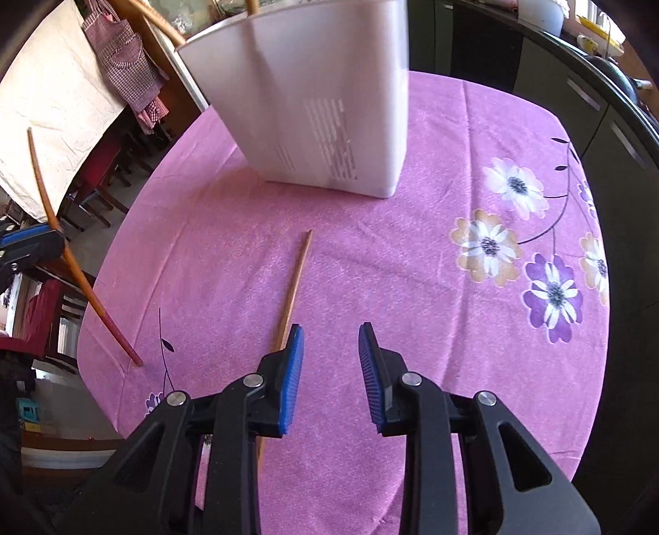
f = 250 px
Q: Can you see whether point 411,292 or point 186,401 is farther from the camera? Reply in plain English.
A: Between point 186,401 and point 411,292, the one that lies farther from the camera is point 411,292.
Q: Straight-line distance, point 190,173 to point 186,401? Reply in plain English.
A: Measured in 3D, the distance from point 190,173 to point 186,401 is 30cm.
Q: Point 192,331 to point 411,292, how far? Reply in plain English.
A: A string stretched from point 192,331 to point 411,292 would measure 18cm.
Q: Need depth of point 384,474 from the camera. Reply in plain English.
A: Point 384,474 has a depth from the camera of 12cm.
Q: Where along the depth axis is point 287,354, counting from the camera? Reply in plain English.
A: Point 287,354 lies at roughly 9cm from the camera.
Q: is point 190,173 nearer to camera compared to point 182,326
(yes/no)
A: No
